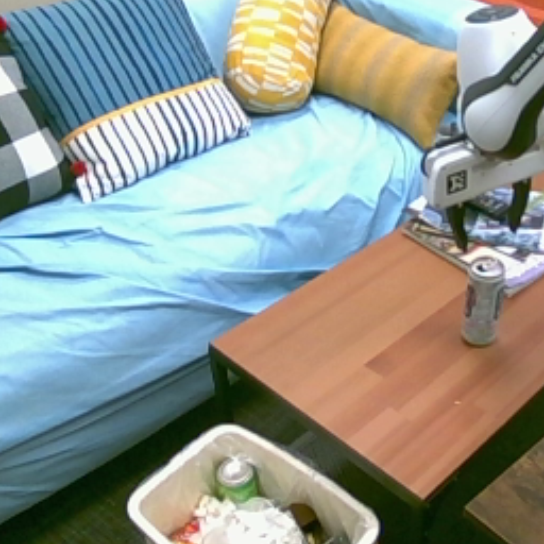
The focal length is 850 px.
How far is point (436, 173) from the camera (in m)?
1.108
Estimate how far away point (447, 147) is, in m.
1.110
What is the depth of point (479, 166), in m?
1.138
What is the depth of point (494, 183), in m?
1.163
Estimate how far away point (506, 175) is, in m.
1.166
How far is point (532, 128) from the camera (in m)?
0.941
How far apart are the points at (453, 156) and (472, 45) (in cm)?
15.2
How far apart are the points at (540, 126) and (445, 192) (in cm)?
20.8
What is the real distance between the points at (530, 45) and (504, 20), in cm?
14.2
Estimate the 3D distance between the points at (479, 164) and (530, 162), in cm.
8.4
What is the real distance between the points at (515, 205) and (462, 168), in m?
0.135
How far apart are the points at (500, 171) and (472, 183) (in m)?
0.044
